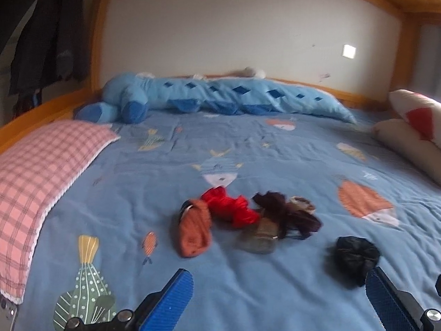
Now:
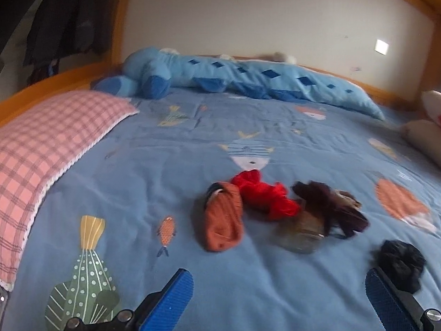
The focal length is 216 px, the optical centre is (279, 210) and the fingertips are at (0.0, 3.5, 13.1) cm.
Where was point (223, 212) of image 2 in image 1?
[194, 224]
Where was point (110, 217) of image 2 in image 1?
[102, 235]
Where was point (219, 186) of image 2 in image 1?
[190, 203]
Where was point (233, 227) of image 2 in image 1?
[202, 237]
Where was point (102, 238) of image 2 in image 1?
[98, 253]
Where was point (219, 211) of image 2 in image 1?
[190, 224]
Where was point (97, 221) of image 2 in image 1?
[92, 239]
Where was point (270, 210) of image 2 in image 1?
[233, 219]
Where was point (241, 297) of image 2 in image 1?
[210, 293]
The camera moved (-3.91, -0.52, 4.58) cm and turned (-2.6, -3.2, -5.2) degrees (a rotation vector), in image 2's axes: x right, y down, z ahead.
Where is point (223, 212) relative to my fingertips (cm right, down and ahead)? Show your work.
In image 1: (194, 224)
Lens distortion: too large to triangulate
Depth ≈ 25.0 cm
Right of the camera ≈ -6.7 cm
Down from the camera ≈ 0.2 cm
Offset = (right, down, depth) - fingertips = (-6.7, 0.2, 25.0) - (0.0, 3.5, 13.1) = (-6.7, -3.3, 11.9) cm
Would the fingertips close on that exact spot? no
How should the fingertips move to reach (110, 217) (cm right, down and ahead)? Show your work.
In image 1: (102, 235)
Lens distortion: too large to triangulate
Depth ≈ 21.9 cm
Right of the camera ≈ -22.4 cm
Down from the camera ≈ 0.9 cm
Offset = (right, down, depth) - fingertips = (-22.4, 0.9, 21.9) - (0.0, 3.5, 13.1) = (-22.4, -2.6, 8.8) cm
Would the fingertips close on that exact spot? no
